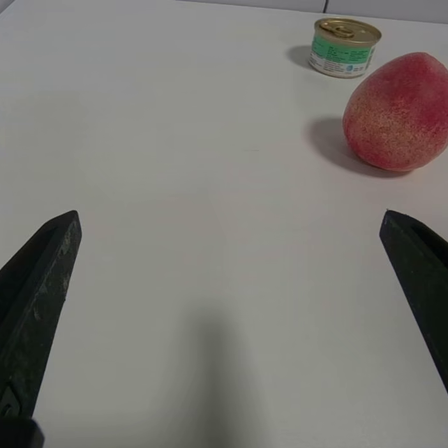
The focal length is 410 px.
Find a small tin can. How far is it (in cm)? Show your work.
Position in the image: (344, 45)
Edge pixels: (311, 43), (373, 52)
Apparent size = sqrt((373 - 311)^2 + (52 - 43)^2) = 63 px
Physical size: about 6.0 cm
Distance from the camera = focal length * physical size / apparent size = 410 * 6.0 / 63 = 39.0 cm
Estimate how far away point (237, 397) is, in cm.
17.4
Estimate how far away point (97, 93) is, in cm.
35.4
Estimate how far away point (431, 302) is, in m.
0.097
